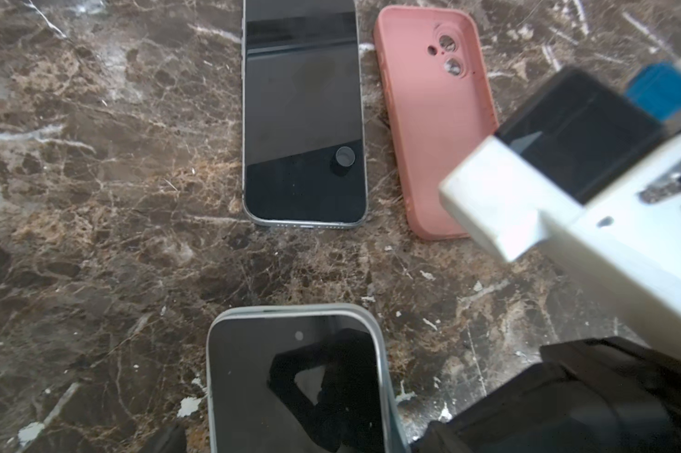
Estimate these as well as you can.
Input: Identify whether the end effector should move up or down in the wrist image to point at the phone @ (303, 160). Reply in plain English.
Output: Going by the hand-eye camera, the hand must shift toward the phone @ (303, 160) up.
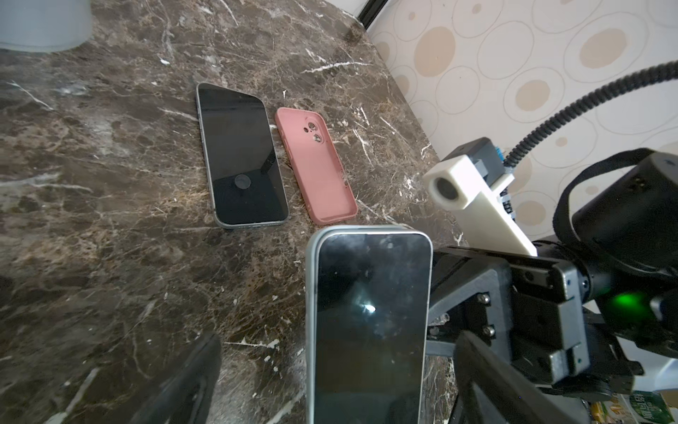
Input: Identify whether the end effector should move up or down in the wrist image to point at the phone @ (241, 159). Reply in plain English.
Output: Going by the hand-eye camera, the hand must shift toward the phone @ (241, 159) up.
